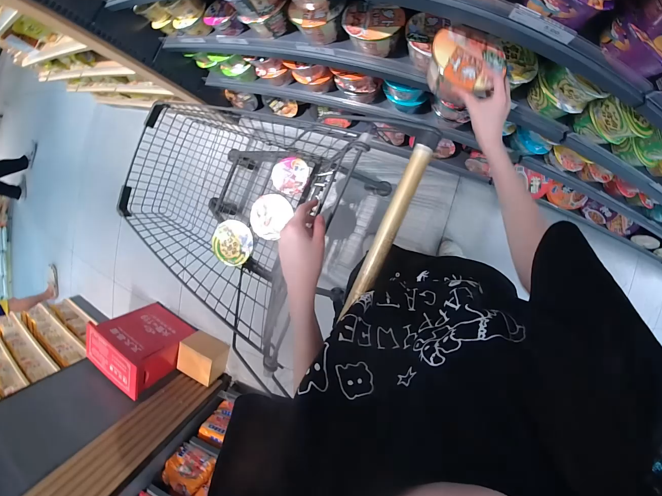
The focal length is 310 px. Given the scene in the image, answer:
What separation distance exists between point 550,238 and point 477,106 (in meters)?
0.259

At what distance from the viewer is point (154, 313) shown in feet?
4.928

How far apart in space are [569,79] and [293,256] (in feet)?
1.931

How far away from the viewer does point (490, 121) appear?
0.415 metres

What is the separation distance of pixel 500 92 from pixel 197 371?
5.132 ft

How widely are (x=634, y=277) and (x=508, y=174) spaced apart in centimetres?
182.7

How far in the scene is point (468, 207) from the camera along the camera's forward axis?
1.308 m

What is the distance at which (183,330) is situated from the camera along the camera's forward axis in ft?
4.907

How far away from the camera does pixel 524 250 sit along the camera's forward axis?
1.279 ft

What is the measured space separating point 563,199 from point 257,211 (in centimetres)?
123.4

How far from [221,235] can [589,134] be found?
1060 mm

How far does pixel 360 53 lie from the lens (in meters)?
0.635

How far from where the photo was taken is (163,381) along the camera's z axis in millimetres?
1218

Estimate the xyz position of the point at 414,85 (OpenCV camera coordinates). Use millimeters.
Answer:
(200, -414, 693)

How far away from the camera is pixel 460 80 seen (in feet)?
1.358

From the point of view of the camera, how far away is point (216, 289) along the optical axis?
2.448 ft

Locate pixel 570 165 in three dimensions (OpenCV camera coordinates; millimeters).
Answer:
(751, -268, 750)

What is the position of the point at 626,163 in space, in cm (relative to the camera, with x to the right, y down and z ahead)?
(77.2, -22.7, 52.1)
